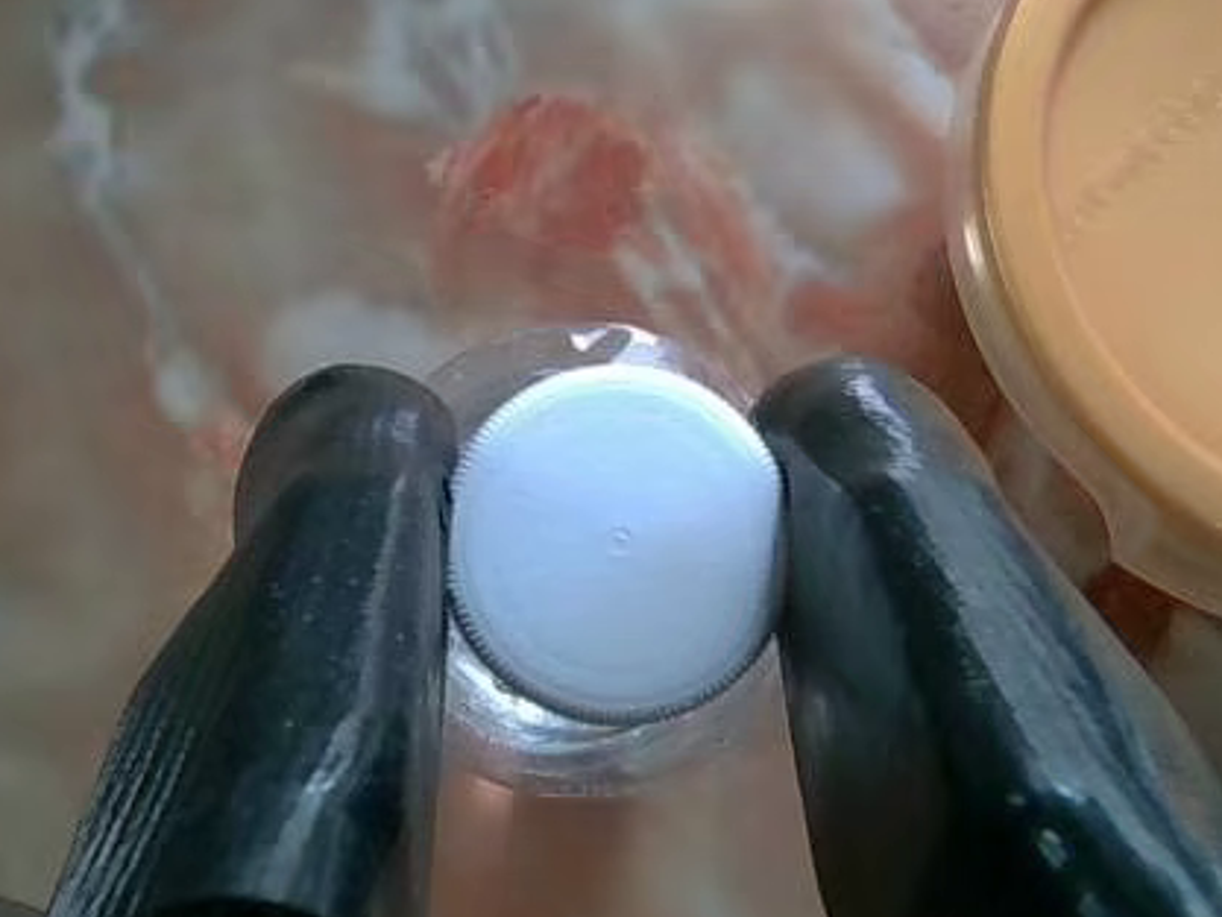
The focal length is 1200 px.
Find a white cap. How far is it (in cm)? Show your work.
Location: (613, 537)
Edge pixels: (602, 718), (625, 367)
Apparent size = sqrt((625 - 602)^2 + (718 - 367)^2) = 352 px
Actual size ≈ 2.6 cm
Depth = focal length * actual size / apparent size = 1200 * 2.6 / 352 = 8.9 cm
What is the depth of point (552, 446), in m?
0.090
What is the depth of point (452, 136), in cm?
23.5
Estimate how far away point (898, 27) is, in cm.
24.0
